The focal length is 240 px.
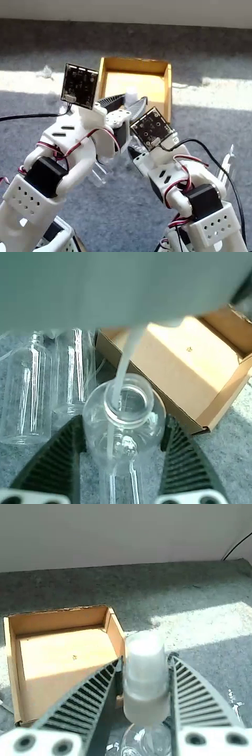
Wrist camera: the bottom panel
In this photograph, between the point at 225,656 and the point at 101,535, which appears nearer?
the point at 225,656

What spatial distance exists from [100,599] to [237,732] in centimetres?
38.8

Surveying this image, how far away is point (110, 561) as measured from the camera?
0.511m

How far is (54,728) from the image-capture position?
8.6 centimetres

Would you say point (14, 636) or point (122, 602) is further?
point (122, 602)

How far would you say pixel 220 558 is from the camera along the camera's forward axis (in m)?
0.656

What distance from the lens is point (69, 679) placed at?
0.325 m

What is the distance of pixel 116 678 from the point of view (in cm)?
12.7

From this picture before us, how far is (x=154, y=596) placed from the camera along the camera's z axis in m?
0.486

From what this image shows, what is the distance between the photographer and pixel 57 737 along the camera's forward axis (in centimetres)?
7.7

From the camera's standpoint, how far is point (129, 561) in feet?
1.750

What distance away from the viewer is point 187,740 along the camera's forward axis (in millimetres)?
75

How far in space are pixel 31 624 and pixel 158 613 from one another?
0.745ft

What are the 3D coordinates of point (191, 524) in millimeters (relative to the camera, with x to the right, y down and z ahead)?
(144, -232, 520)

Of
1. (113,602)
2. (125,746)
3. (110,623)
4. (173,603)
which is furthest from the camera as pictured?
(173,603)

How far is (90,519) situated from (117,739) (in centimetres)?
35.8

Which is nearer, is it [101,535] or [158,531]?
[101,535]

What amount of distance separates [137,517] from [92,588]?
0.161m

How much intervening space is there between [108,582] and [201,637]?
8.38 inches

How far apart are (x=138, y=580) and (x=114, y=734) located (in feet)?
1.056

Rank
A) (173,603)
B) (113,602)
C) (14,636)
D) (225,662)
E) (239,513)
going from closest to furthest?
(14,636) → (225,662) → (113,602) → (173,603) → (239,513)

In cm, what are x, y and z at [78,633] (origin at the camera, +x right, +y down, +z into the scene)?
(-7.6, 0.5, 38.0)

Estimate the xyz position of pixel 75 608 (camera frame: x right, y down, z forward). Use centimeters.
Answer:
(-7.7, -3.2, 36.3)
